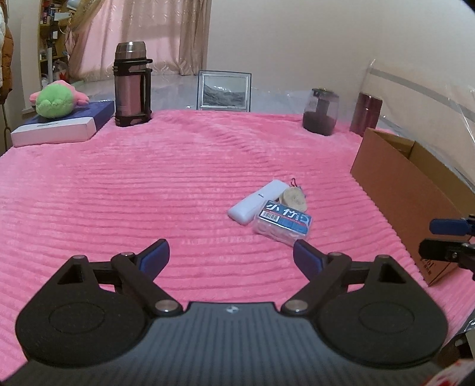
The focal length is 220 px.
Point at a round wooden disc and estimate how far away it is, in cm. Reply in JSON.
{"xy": [294, 198], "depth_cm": 36.9}
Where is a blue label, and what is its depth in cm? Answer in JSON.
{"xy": [283, 223], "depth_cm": 31.1}
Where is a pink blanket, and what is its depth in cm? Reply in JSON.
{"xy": [148, 190], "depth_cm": 39.5}
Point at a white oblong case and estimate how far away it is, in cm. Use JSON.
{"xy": [257, 202], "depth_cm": 37.2}
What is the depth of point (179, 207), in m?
0.37
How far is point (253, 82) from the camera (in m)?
1.35
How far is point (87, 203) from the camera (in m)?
0.34
